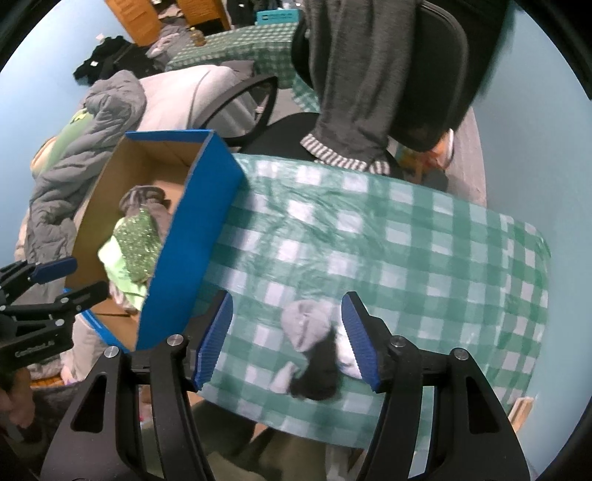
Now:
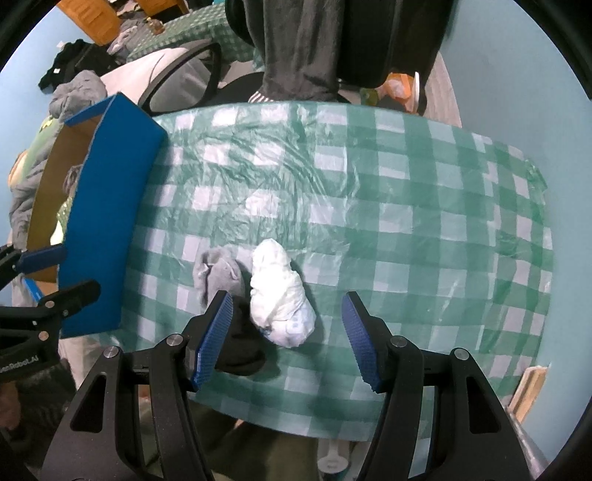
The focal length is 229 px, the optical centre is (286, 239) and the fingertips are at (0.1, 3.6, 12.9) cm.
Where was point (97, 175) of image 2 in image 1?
[188, 209]
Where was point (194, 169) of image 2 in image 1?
[280, 222]
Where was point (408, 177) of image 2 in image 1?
[451, 253]
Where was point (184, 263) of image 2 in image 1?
[267, 306]
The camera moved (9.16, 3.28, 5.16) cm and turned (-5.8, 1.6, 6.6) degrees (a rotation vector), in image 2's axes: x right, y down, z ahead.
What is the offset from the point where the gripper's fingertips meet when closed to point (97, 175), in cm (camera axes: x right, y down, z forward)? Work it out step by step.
In image 1: (188, 209)
Lens distortion: too large to triangulate
Depth by eye: about 18.5 cm
Right of the camera: about -21.5 cm
Down from the camera: about -7.3 cm
From the fingertips = (right, down, depth) - fingertips = (-21.5, -7.3, 18.5) - (0.1, 3.6, 12.9) = (-21.6, -10.9, 5.6) cm
Would closing now pinch that exact spot? no
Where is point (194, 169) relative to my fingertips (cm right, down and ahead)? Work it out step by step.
In image 1: (280, 222)
Lens distortion: too large to triangulate
Depth by eye: about 25.8 cm
Right of the camera: about -11.4 cm
Down from the camera: about -8.7 cm
From the fingertips = (right, down, depth) - fingertips = (-11.4, -8.7, 25.8) - (0.1, 3.6, 12.9) = (-11.5, -12.3, 12.9) cm
Would closing now pinch that exact spot? no
